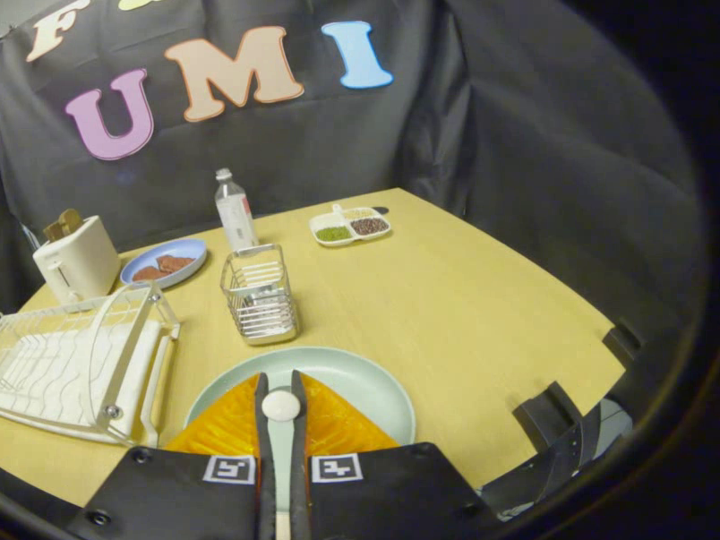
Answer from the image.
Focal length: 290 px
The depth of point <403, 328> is 37.5 cm.
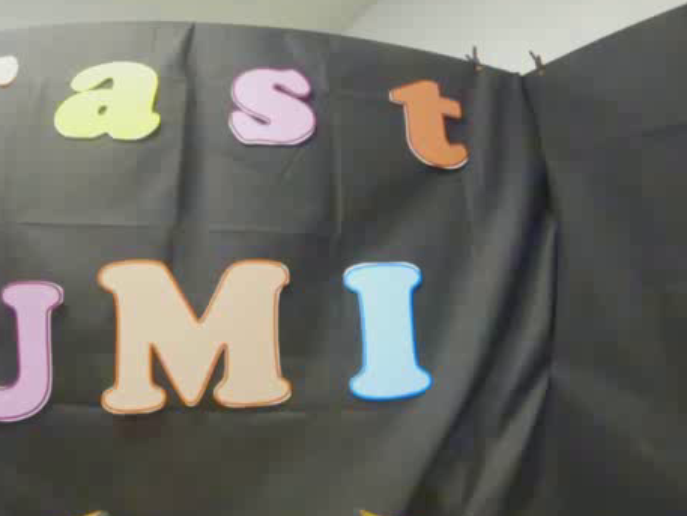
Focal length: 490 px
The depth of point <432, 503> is 88.9 cm.
